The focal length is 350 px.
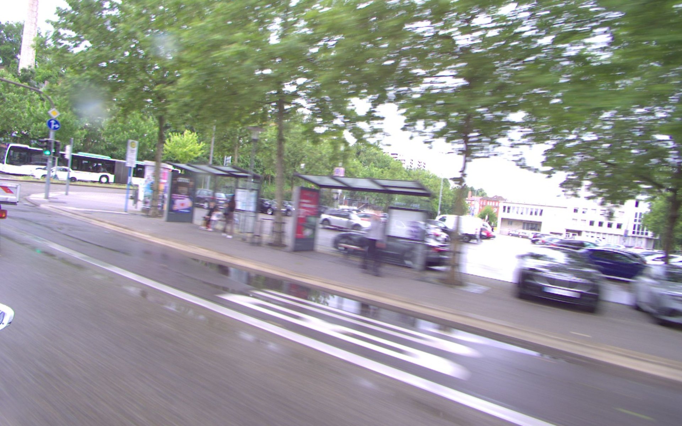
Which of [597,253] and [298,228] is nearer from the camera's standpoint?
[298,228]

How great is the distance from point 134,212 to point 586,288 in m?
20.6

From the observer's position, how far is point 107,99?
15.4m

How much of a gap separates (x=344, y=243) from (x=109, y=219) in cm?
956

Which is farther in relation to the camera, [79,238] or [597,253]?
[597,253]

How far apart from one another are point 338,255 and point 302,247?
1541 mm

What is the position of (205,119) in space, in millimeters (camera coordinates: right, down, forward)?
(-5462, -3967, 14009)

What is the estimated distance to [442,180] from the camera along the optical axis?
74.6m

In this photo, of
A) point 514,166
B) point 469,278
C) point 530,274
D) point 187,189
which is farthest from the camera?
point 187,189

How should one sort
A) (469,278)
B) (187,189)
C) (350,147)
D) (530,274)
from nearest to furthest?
(530,274), (469,278), (350,147), (187,189)

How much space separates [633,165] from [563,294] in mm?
9176

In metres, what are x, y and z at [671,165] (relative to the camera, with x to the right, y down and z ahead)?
(14.48, -2.43, 15.44)

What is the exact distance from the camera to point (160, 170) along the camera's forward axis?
60.1 feet

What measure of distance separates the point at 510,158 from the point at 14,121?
46.9 meters

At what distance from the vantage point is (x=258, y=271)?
894 centimetres

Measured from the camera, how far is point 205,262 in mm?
9114

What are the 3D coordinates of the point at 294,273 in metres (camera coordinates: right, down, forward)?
(-1.16, 1.19, 8.49)

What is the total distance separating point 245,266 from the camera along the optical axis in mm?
9209

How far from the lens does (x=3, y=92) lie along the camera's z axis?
114 feet

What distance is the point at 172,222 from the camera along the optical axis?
17.0 m

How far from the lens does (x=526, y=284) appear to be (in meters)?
8.71

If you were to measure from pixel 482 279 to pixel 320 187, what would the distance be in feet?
22.7
